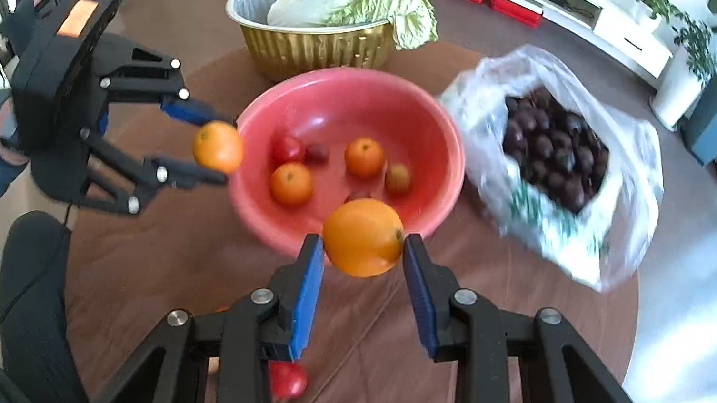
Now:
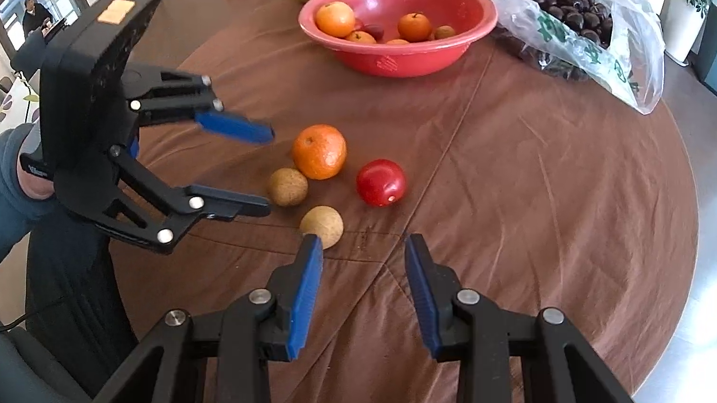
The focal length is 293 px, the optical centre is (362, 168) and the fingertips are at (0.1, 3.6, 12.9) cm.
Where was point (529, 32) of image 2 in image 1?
[497, 200]
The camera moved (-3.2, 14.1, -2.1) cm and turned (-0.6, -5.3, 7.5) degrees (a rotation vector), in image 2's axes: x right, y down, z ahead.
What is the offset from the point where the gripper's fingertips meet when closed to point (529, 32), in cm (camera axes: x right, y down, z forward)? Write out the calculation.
In image 1: (497, 200)
Lens distortion: too large to triangulate
Depth by eye ≈ 22.8 cm
Right of the camera ≈ 16.3 cm
Down from the camera ≈ -13.3 cm
Offset = (right, down, depth) - fingertips = (16.3, -13.3, 22.8) - (0.1, 3.6, 12.9) = (16.2, -16.9, 9.9) cm
Between the fingers? no
